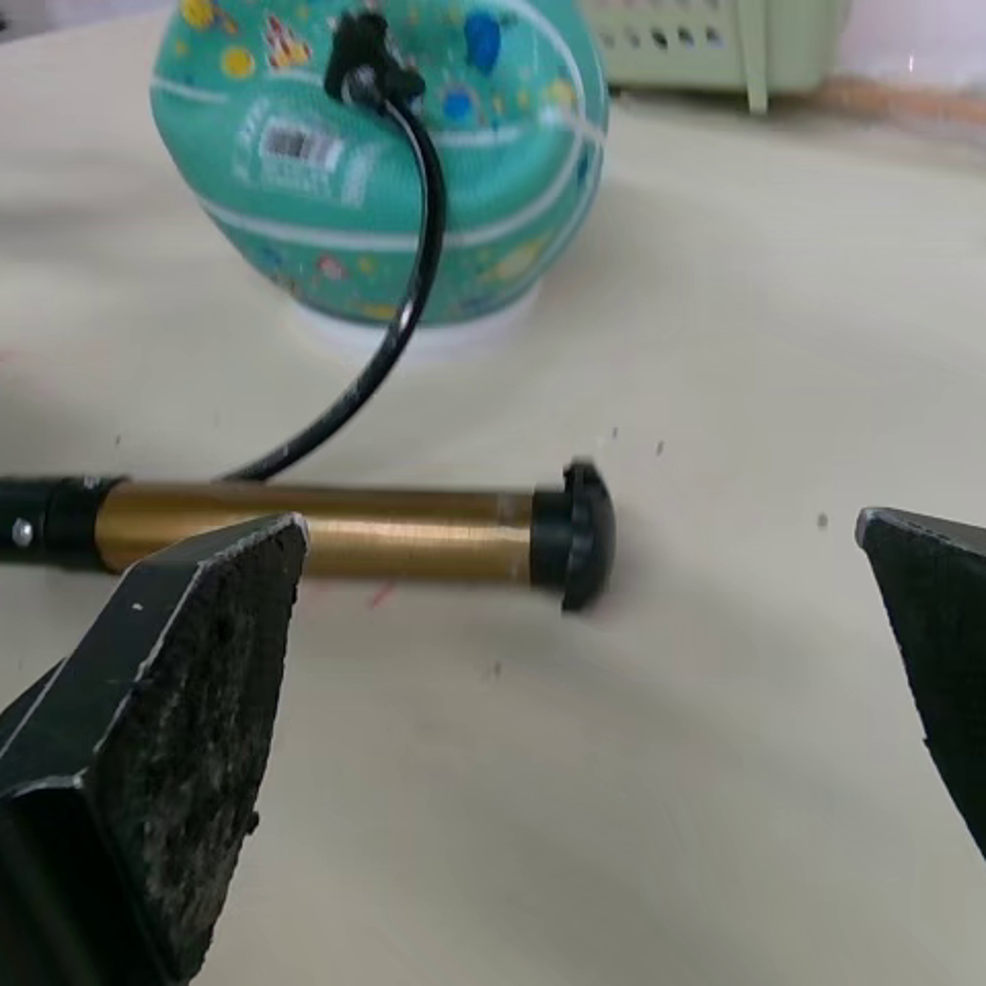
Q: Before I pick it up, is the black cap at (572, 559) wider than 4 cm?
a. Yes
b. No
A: b
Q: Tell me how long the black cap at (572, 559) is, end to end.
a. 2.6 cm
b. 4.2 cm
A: b
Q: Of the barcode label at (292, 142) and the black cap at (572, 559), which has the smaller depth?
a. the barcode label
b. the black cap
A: b
